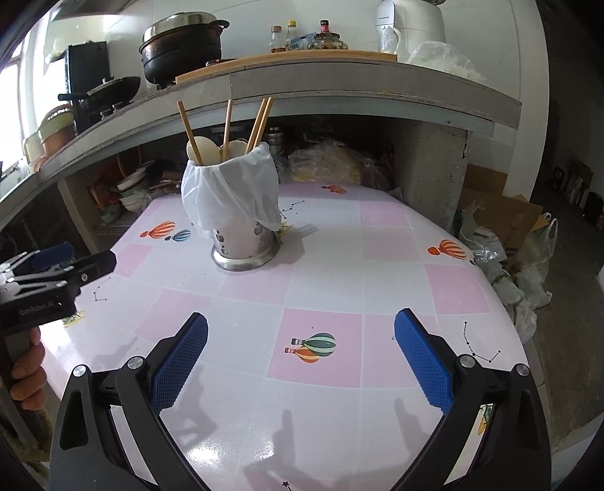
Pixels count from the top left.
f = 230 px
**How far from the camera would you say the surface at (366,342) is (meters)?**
The surface at (366,342) sits about 0.242 m away.

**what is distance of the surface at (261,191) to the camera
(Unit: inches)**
I'd estimate 11.4 in.

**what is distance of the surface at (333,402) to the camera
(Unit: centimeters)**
19.0 cm, roughly.

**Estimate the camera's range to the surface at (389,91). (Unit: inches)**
Maybe 12.5 in.

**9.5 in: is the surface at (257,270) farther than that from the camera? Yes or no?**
Yes

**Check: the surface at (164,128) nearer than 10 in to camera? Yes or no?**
No

